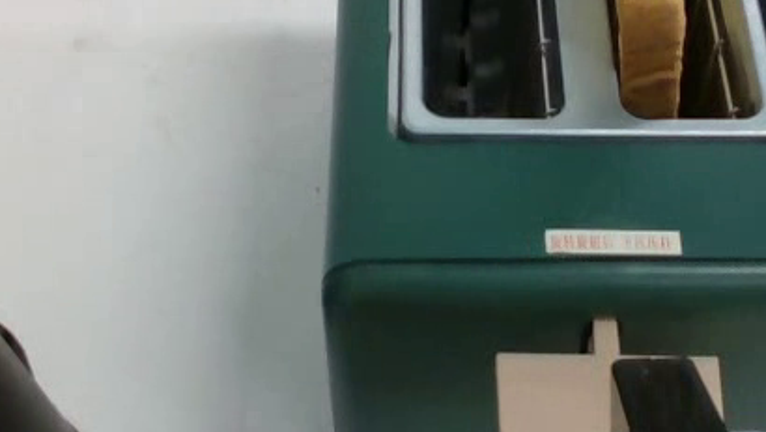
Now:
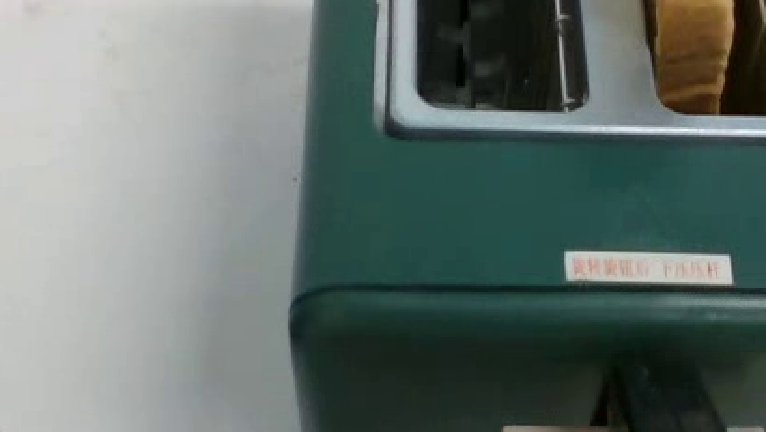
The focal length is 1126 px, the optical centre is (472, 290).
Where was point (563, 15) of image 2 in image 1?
[545, 40]
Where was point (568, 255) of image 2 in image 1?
[548, 232]
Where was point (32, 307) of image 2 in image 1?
[88, 306]
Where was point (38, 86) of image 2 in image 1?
[87, 113]
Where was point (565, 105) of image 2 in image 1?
[547, 114]
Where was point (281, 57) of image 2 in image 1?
[302, 82]
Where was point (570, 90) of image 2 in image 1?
[552, 102]
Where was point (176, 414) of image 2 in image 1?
[217, 396]
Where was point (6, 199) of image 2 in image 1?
[62, 212]
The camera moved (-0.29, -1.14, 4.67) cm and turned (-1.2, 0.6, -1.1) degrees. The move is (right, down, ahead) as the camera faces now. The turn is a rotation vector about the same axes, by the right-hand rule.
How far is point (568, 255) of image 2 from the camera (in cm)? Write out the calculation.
In image 1: (548, 232)
Lens distortion: small
Corrected for the turn = (548, 232) rotated by (1.2, -0.6, 1.1) degrees = (538, 210)
Shift in y = 210 - 255 = -45 px
Pixels from centre = 210 - 290 = -80 px
Depth = (focal length * move down - pixels from centre * move ahead) / shift = (1126 * (-1.14) - (-80) * 4.67) / (-45) = (-1283.64 - (-373.6)) / (-45) = -910.04 / (-45) = 20.2 cm
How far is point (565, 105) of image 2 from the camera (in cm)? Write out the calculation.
In image 1: (547, 114)
Lens distortion: small
Corrected for the turn = (547, 114) rotated by (1.2, -0.6, 1.1) degrees = (539, 91)
Shift in x = 539 - 565 = -26 px
Pixels from centre = 539 - 472 = 67 px
Depth = (focal length * move right - pixels from centre * move ahead) / shift = (1126 * (-0.29) - 67 * 4.67) / (-26) = (-326.54 - 312.89) / (-26) = -639.43 / (-26) = 24.6 cm
